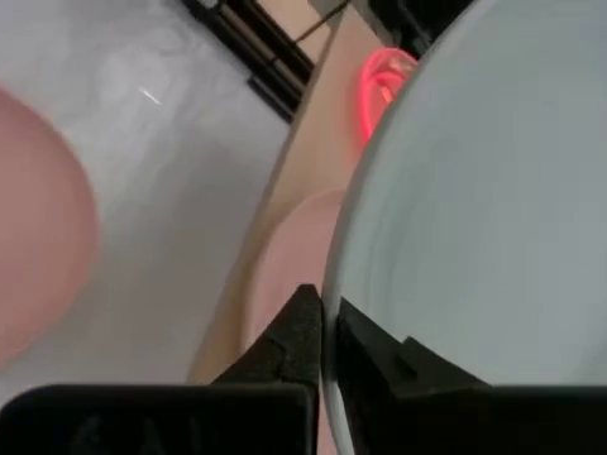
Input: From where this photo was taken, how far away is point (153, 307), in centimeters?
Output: Around 33.1 cm.
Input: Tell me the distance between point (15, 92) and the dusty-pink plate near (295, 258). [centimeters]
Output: Around 24.0 cm.
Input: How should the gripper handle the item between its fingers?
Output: Keep a steady, gentle grip on the rim so that it doesn't slip or tip.
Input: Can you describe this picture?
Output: A dark gripper is at the rim of a large pale, round dish, with pink round items, a black slatted object and a bright pinkish-red item behind it.
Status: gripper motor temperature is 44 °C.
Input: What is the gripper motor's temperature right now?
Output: The gripper motor is at 44 °C.
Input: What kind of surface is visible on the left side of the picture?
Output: A smooth, pale grey surface
